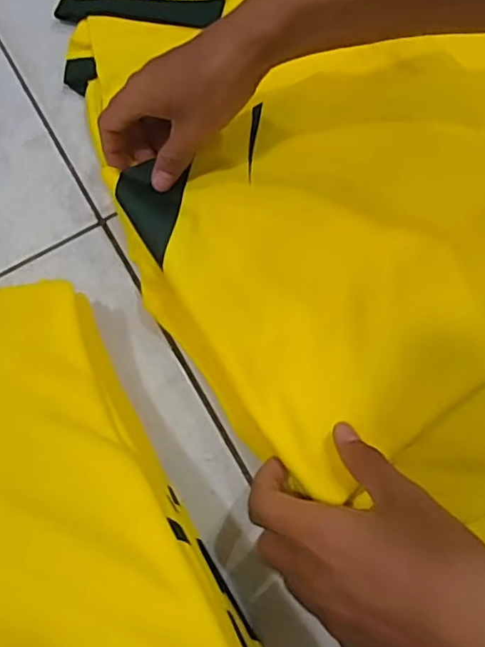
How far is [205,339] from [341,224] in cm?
12.8

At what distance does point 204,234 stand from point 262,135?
0.336ft

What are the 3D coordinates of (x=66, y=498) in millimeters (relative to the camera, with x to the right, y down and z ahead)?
(-84, 81, 273)

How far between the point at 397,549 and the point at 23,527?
0.172 meters

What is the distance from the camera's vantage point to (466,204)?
417 millimetres

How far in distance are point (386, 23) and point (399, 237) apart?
14.6cm

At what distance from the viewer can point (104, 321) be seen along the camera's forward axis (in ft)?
1.375

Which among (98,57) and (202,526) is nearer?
(202,526)

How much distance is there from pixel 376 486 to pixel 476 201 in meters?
0.222

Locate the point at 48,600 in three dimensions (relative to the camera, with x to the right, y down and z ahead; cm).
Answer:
(-8.5, 11.8, 25.5)

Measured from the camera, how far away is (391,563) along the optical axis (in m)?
0.281

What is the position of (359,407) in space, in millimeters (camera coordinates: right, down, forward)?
(74, 51, 382)

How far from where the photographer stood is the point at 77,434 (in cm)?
29.5

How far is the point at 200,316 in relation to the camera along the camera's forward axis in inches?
15.04

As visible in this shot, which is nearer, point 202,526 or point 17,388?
point 17,388

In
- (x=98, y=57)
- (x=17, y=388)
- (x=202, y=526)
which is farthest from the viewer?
(x=98, y=57)

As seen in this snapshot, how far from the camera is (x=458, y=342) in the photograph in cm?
40.5

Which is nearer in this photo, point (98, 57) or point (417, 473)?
point (417, 473)

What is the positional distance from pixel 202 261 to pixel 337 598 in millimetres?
210

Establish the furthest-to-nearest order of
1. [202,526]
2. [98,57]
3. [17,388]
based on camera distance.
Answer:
[98,57] > [202,526] > [17,388]

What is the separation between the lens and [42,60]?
460mm

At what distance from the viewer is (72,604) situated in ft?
0.839

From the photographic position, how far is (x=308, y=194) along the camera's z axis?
0.416m
